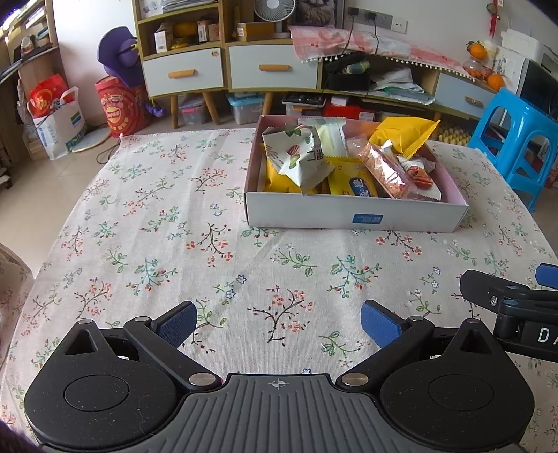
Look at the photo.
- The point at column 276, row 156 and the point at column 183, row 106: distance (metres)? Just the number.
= 1.090
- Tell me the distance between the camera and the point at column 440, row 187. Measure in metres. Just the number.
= 0.297
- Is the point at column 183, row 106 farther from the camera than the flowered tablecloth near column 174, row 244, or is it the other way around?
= point at column 183, row 106
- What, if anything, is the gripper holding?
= Nothing; it is empty.
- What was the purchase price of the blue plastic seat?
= The photo cannot show that.
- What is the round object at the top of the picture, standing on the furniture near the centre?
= A fan.
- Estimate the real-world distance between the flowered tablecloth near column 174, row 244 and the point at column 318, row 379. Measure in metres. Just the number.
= 0.245
